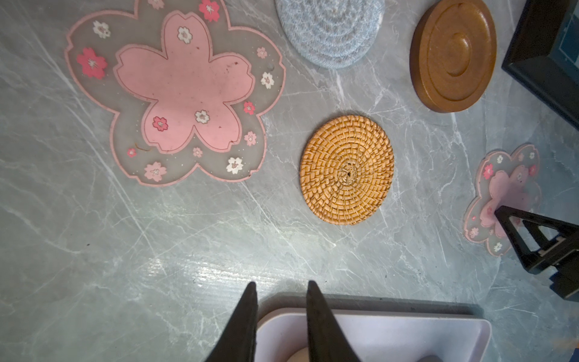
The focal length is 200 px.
### Report the horizontal and vertical correction that brings the gripper in line with the grey coaster seen at 330,29. In centimeters, please.
4.2 cm right, then 11.7 cm up

### Should the end effector go left or right so it's aligned with the brown ringed coaster seen at 453,48?
right

### How far vertically does the rattan coaster seen at 346,170 sit from the gripper's forward line, in the gripper's own frame (centimeters)?
0.1 cm up

### Which way is the rattan coaster seen at 346,170 from the fingertips, left or right, and how far (centimeters)?
6.5 cm right

### Is the gripper going to be short of the grey coaster seen at 330,29 even after moving 9 cm in the direction it points?
yes

### Distance the end effector must still advance to draw even with the brown ringed coaster seen at 453,48 (centimeters)?
18.9 cm

### Along the tool's pointing axis, how far past the tip is the rattan coaster seen at 346,170 (centimeters)?
12.6 cm

